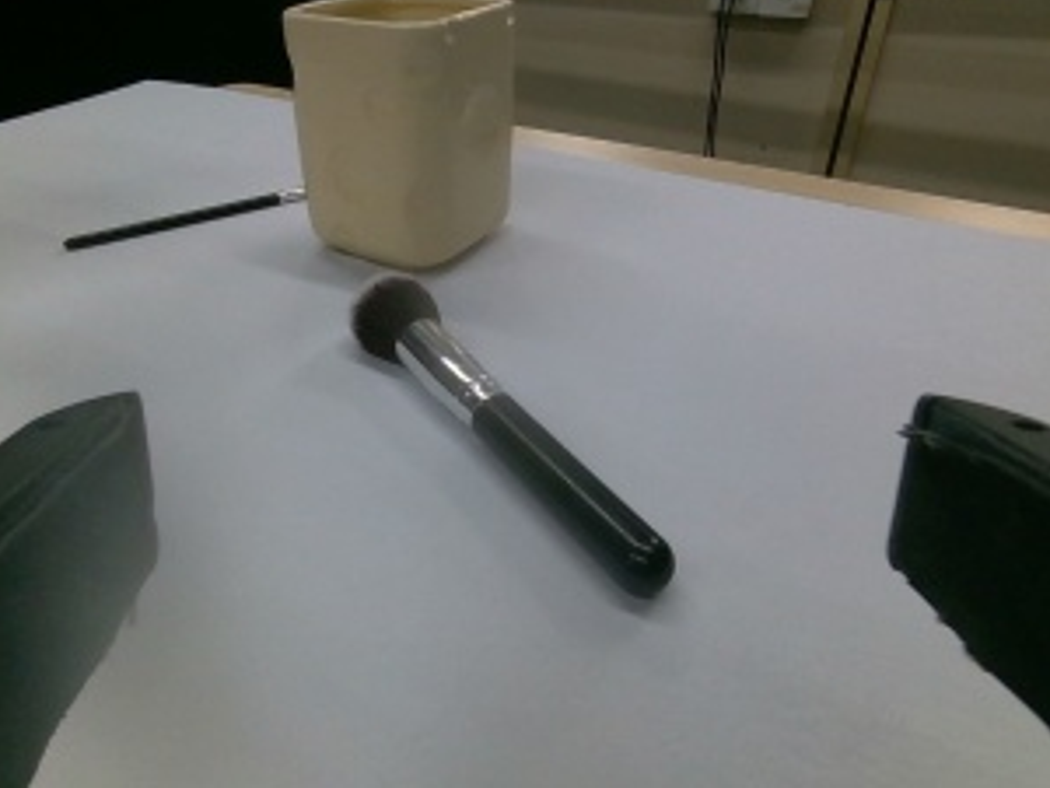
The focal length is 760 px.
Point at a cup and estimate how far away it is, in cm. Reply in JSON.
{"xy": [397, 50], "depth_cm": 29.6}
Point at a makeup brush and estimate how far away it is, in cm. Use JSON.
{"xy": [404, 334], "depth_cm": 28.1}
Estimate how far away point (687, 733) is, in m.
0.168
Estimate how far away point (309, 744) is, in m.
0.169
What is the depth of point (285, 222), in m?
0.408
